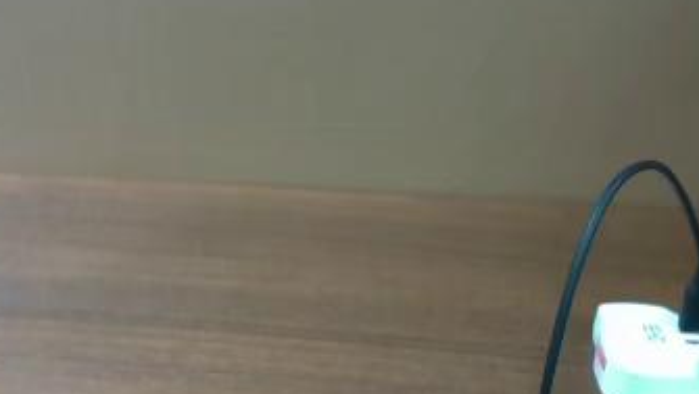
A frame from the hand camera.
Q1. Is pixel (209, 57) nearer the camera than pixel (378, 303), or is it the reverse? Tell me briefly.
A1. The nearer one is pixel (378, 303).

